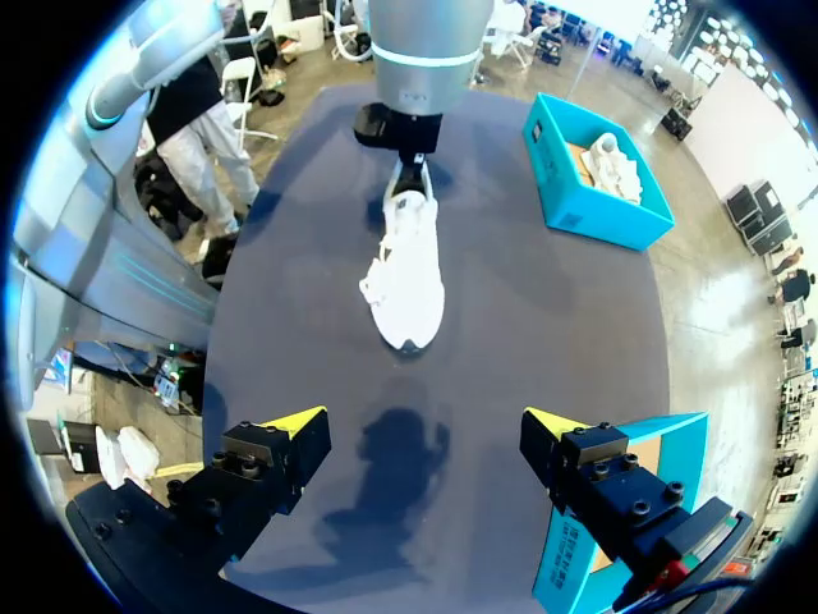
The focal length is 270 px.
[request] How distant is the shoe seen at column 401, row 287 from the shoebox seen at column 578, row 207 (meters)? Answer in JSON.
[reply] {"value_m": 0.368}
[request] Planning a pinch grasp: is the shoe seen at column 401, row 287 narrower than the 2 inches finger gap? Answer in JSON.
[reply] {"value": false}
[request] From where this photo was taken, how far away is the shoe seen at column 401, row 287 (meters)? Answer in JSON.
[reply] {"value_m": 0.345}
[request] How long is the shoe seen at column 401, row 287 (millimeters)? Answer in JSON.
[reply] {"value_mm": 214}
